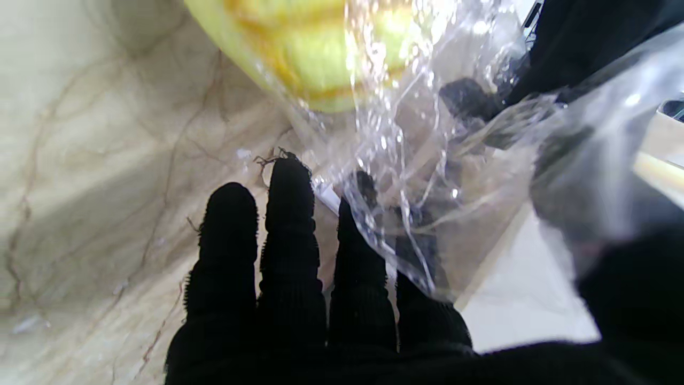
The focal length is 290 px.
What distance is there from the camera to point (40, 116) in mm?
111

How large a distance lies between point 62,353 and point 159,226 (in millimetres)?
106

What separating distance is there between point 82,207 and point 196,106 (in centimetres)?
7.6

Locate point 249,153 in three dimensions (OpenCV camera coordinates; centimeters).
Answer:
(-6.9, -2.9, 22.1)

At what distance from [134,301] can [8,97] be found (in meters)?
0.17

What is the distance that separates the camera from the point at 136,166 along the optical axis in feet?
0.51

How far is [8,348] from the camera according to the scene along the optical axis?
0.16m

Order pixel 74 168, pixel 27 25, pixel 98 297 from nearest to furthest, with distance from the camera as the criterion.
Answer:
pixel 27 25
pixel 74 168
pixel 98 297

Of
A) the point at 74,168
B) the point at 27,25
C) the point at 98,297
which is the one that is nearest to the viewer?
the point at 27,25

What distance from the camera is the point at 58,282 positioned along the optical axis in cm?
15.9

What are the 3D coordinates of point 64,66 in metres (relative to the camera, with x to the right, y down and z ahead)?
(-0.105, -0.047, 0.108)

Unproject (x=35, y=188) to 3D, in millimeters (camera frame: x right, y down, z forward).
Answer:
(-132, -1, 124)

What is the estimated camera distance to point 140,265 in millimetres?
201

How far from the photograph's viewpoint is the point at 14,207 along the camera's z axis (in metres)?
0.12

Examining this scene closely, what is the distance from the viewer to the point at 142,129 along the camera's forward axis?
14.6 centimetres

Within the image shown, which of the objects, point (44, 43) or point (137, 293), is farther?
point (137, 293)

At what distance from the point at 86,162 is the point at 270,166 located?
5.14 inches

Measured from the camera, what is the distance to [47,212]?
0.13 metres

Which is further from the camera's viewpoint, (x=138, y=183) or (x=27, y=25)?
(x=138, y=183)

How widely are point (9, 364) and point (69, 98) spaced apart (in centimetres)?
16.7

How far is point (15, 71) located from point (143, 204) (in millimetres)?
90

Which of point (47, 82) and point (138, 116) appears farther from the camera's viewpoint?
point (138, 116)

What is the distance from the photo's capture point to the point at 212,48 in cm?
15.0
